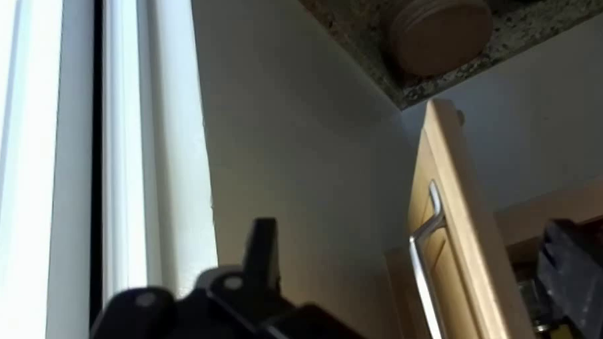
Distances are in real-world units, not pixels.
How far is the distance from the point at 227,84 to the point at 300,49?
0.234 m

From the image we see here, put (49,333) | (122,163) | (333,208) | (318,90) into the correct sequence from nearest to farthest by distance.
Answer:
(49,333) → (122,163) → (333,208) → (318,90)

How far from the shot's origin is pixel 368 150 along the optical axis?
0.739 m

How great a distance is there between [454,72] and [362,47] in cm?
22.1

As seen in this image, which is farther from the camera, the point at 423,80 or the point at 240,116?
the point at 423,80

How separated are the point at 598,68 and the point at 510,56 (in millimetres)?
154

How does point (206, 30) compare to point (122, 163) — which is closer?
point (122, 163)

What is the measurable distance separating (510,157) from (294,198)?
1.802 feet

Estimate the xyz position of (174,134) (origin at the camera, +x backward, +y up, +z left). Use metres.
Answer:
(-0.419, 0.029, 0.107)

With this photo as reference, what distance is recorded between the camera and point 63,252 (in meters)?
0.401

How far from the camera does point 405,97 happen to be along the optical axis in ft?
3.312

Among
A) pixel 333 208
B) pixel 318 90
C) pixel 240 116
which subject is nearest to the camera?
pixel 240 116

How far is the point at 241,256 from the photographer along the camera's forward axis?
373 mm

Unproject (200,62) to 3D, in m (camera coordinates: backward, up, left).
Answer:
(-0.436, 0.092, 0.088)

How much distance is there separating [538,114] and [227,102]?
64.8 centimetres

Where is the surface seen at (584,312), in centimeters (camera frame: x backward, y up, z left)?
(-13.1, -4.0, -7.8)

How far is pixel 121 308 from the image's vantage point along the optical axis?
0.103m

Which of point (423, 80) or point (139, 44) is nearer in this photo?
point (139, 44)

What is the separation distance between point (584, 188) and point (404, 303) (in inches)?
9.37

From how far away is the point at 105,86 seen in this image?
48.8 cm

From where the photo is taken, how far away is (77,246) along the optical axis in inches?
16.29

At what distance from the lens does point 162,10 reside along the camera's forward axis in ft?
1.589

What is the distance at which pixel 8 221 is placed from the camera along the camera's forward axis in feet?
1.438
